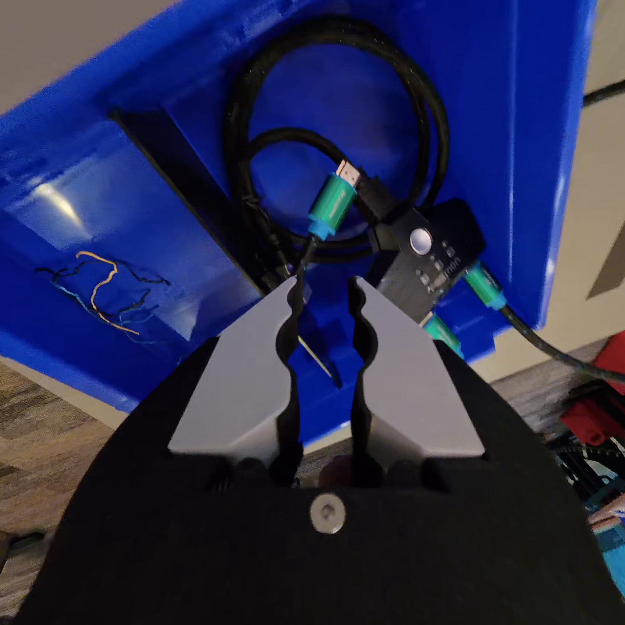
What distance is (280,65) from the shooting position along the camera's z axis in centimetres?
15.8

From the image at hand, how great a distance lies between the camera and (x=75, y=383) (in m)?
0.202

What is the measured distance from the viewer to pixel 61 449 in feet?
4.600

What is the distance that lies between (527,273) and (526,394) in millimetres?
2611

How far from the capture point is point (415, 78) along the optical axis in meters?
0.145

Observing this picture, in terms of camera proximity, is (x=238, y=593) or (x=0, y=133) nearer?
(x=238, y=593)

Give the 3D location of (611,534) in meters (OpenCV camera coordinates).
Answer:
(3.977, 2.934, 3.745)

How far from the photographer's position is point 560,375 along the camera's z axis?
2114mm

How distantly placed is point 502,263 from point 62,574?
0.733ft

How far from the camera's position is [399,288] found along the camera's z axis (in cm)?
16.4

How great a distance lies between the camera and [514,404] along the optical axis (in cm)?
226.1

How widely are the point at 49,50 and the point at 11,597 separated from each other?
12.186 ft

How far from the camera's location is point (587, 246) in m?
0.299

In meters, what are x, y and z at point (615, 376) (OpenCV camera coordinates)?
(0.211, 0.044, 0.194)

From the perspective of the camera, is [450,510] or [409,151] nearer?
[450,510]

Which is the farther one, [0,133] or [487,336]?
[487,336]

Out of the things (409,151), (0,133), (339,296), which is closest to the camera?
(0,133)

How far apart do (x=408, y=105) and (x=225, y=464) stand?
214mm

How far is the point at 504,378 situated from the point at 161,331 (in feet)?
7.366

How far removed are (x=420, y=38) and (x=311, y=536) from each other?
20.8 cm

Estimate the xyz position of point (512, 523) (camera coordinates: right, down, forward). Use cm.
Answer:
(3.5, 3.7, 5.1)

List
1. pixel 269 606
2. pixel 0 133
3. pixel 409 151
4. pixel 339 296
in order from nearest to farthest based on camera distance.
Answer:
pixel 269 606
pixel 0 133
pixel 409 151
pixel 339 296

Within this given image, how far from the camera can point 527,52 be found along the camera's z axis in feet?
0.341
